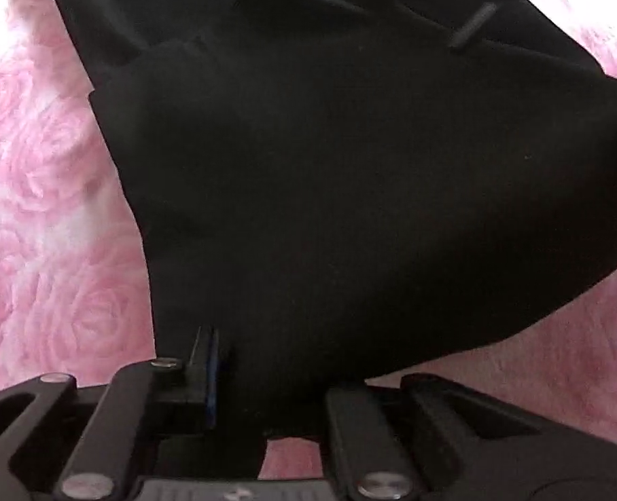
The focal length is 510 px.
Q: If I'm looking through this camera, how far away is the spot at (606,412)?
(A) 21.7 cm
(B) 14.5 cm
A: (A)
Q: What's the distance from my viewpoint to the spot at (512,358)?
(A) 89.5 cm
(B) 46.1 cm
(C) 23.7 cm
(D) 12.2 cm
A: (C)
Q: I want to know how far the spot at (104,269) is from the camera.
(A) 30.4 cm
(B) 57.0 cm
A: (A)
Q: please estimate depth for the spot at (87,121)
(A) 33.9 cm
(B) 69.7 cm
A: (A)
Q: Looking at this photo, what's the depth of the spot at (126,337)?
(A) 28.8 cm
(B) 13.2 cm
(C) 62.7 cm
(D) 6.1 cm
A: (A)
Q: I'd like the distance from the camera to the spot at (39,155).
(A) 34.6 cm
(B) 21.9 cm
(C) 13.9 cm
A: (A)
Q: The spot at (197,14): less than 10 cm from camera?
(A) Yes
(B) No
A: (B)
